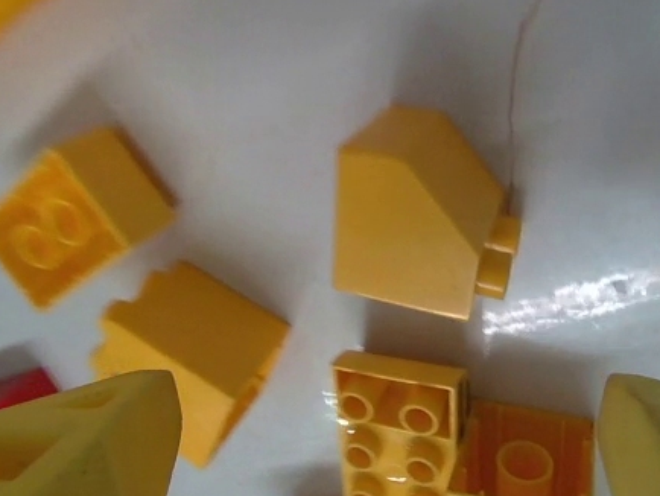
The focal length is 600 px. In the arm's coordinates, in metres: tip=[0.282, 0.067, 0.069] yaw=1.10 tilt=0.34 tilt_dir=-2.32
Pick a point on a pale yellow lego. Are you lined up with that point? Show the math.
Pale yellow lego: at (426, 238)
Going straight down, the gripper lands at: (432, 314)
Offset right in the image ≈ -0.001 m
Offset up in the image ≈ 0.016 m
Image right, in the arm's axes = (cos(yaw), sin(yaw)) = (cos(1.10), sin(1.10)) = (0.454, 0.891)
Image up, in the arm's axes = (-sin(yaw), cos(yaw)) = (-0.891, 0.454)
Move = offset right × image right + offset up × image up = -0.001 × (0.454, 0.891) + 0.016 × (-0.891, 0.454) = (-0.015, 0.006) m
Goal = tip + move = (0.282, 0.067) + (-0.015, 0.006) = (0.267, 0.073) m
Length of the move = √((-0.015)² + 0.006²) = 0.016 m
Lined up (within 0.02 m)? 0.016 < 0.02, so yes
